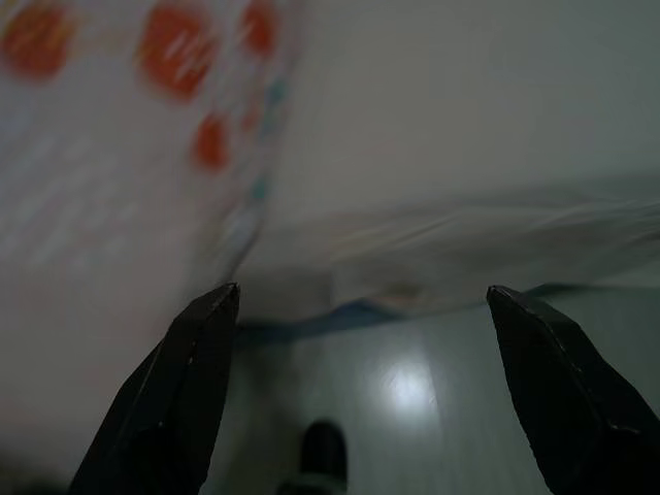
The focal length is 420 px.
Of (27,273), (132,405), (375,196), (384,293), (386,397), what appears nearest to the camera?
(132,405)

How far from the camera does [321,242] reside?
1.047ft

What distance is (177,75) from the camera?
0.211 metres

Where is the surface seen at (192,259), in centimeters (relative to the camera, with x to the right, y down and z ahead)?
(-7.2, 1.0, 21.7)

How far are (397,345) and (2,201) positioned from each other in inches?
24.43

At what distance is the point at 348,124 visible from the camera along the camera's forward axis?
31.9 cm

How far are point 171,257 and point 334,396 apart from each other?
1.811 feet

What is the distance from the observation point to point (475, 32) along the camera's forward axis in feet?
1.143

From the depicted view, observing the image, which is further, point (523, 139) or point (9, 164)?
point (523, 139)

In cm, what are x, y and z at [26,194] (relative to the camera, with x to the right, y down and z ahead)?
(-13.6, -2.0, 18.5)

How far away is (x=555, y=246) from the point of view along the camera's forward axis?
0.390m

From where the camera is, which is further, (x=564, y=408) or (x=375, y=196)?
(x=375, y=196)

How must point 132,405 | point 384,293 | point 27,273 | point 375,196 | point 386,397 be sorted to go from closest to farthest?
point 132,405
point 27,273
point 375,196
point 384,293
point 386,397

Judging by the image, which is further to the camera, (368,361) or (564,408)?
(368,361)

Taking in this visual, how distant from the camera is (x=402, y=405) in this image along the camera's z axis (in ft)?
2.253

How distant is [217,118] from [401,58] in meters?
0.183

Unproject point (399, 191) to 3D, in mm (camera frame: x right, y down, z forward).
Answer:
(52, -37, 310)

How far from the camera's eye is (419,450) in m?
0.667

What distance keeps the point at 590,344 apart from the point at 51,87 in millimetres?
228

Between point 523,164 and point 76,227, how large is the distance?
0.297 metres

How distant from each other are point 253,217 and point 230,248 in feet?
0.091

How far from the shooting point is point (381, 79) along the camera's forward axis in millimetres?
331

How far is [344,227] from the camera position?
1.027 feet
